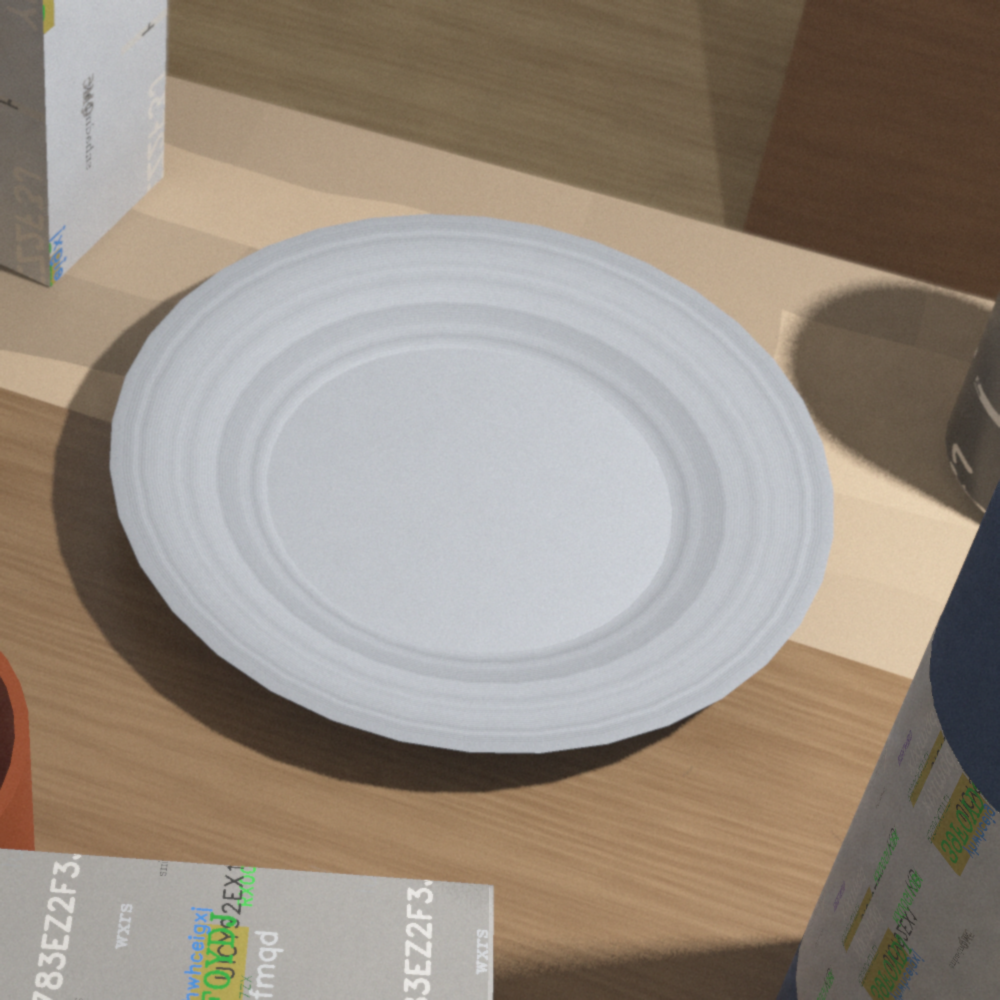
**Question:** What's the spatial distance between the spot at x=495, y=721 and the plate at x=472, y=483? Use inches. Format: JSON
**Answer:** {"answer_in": 3.7}

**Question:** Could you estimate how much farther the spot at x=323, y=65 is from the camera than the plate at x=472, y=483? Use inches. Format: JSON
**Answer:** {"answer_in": 55.6}

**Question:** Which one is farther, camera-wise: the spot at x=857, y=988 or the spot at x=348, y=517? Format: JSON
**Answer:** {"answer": "spot at x=348, y=517"}

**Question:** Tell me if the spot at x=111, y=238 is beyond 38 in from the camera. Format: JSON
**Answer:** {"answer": false}

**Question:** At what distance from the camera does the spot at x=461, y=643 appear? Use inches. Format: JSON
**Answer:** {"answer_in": 24.4}

